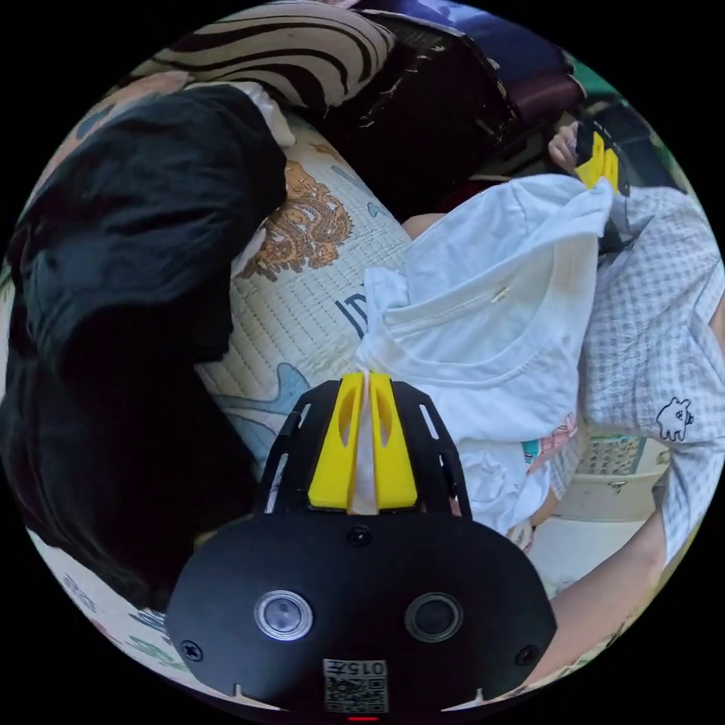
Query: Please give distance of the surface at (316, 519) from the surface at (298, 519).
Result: 5 mm
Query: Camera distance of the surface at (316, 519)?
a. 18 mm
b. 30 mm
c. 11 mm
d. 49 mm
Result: d. 49 mm
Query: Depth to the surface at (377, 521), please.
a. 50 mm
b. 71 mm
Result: a. 50 mm
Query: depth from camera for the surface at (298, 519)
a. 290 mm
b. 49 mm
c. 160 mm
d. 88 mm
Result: b. 49 mm
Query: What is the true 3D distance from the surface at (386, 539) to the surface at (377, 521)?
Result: 6 mm
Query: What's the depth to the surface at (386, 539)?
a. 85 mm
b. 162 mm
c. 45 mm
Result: c. 45 mm
